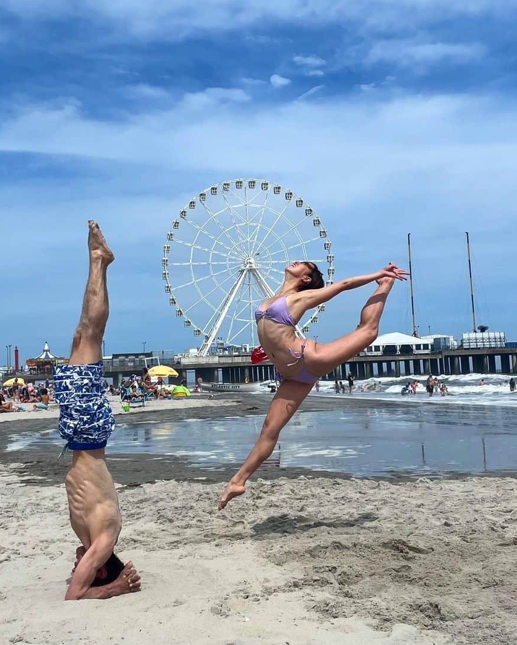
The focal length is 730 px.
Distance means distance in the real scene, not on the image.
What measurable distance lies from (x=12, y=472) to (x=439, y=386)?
1420 inches

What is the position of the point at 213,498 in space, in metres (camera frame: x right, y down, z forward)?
(-0.47, 1.87, 7.79)

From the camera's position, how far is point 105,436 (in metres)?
4.45

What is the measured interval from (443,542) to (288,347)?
1.83 meters

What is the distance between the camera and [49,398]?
37.1m

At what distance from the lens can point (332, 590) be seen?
173 inches

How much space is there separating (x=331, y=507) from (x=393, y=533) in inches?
54.6

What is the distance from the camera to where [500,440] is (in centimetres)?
1405

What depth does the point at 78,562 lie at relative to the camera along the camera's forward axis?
173 inches

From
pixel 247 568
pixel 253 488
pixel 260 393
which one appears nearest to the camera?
pixel 247 568

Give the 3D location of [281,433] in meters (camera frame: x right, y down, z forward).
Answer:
(0.54, 2.58, 16.97)

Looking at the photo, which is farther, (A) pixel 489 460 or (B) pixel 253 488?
(A) pixel 489 460

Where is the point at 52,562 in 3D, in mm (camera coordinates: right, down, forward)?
(-1486, 1734, 5364)

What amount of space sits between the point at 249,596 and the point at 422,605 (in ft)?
3.26

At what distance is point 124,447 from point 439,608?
11450 mm

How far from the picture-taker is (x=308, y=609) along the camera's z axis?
13.3ft

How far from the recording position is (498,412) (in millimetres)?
23228

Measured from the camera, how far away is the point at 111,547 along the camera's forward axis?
4.41 m

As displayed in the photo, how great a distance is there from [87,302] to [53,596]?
1763 mm

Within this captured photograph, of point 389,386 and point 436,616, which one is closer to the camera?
point 436,616

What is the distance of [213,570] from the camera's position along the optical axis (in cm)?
495

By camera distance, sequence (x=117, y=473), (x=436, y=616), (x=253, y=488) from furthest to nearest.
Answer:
(x=117, y=473) → (x=253, y=488) → (x=436, y=616)

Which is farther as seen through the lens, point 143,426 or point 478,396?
point 478,396
